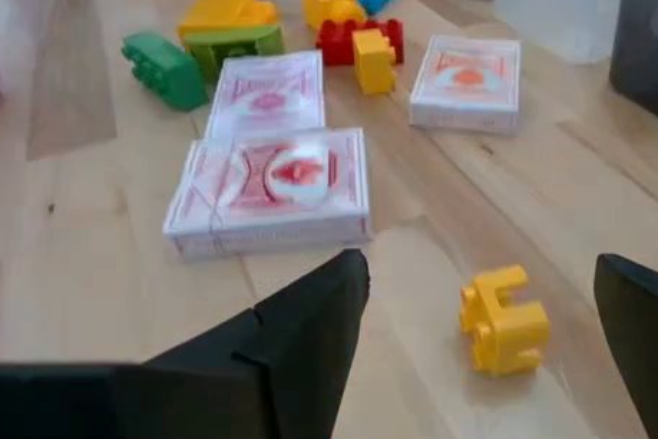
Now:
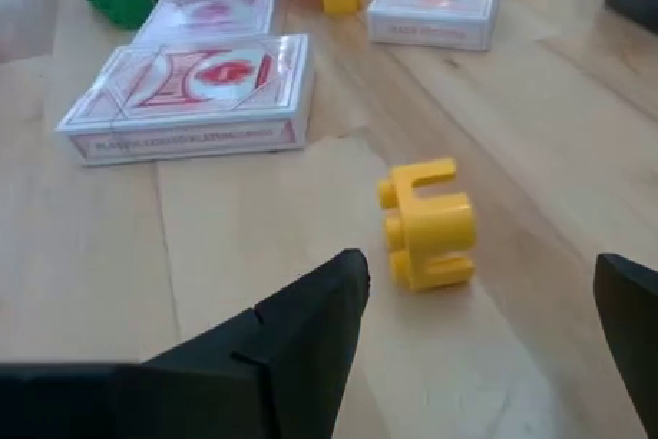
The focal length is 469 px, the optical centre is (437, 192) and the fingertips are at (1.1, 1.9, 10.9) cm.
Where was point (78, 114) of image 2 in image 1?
[177, 215]
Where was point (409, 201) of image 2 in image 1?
[495, 309]
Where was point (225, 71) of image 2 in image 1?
[298, 169]
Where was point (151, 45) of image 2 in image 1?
[223, 140]
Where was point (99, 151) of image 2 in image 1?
[195, 248]
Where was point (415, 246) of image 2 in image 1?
[502, 346]
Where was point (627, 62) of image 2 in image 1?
[636, 146]
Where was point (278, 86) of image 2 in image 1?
[348, 185]
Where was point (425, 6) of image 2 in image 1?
[459, 96]
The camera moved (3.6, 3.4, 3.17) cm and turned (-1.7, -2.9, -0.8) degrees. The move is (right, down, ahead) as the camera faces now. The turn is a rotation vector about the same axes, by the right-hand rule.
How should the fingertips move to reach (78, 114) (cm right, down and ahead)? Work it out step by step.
Same point in image 1: (177, 215)
Lens distortion: small
With the camera's turn undone = (177, 215) rotated by (1.7, 2.9, 0.8) degrees = (207, 197)
Shift in x = 207 - 78 = 129 px
Pixels from centre = 207 - 437 = -230 px
Depth = (focal length * move right - pixels from centre * move ahead) / shift = (469 * 3.6 - (-230) * 3.17) / 129 = (1688.4 - (-729.1)) / 129 = 2417.5 / 129 = 18.7 cm
Right of the camera ≈ -14.5 cm
Down from the camera ≈ -3.2 cm
Offset = (right, down, depth) - fingertips = (-14.5, -3.2, 18.7) - (1.1, 1.9, 10.9) = (-15.6, -5.1, 7.8) cm
Between the fingers? no
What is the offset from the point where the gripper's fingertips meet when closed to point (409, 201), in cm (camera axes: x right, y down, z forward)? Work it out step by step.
Same point in image 1: (495, 309)
Lens distortion: small
With the camera's turn undone = (495, 309) rotated by (1.7, 2.9, 0.8) degrees = (517, 296)
Shift in x = 517 - 409 = 108 px
Pixels from centre = 517 - 437 = 80 px
Depth = (focal length * move right - pixels from centre * move ahead) / shift = (469 * 3.6 - 80 * 3.17) / 108 = (1688.4 - 253.6) / 108 = 1434.8 / 108 = 13.3 cm
Right of the camera = (x - centre x) * depth / focal length = (409 - 437) * 13.3 / 469 = -0.8 cm
Down from the camera = (y - centre y) * depth / focal length = (201 - 192) * 13.3 / 469 = 0.3 cm
Offset = (right, down, depth) - fingertips = (-0.8, 0.3, 13.3) - (1.1, 1.9, 10.9) = (-1.9, -1.6, 2.4) cm
Between the fingers? no
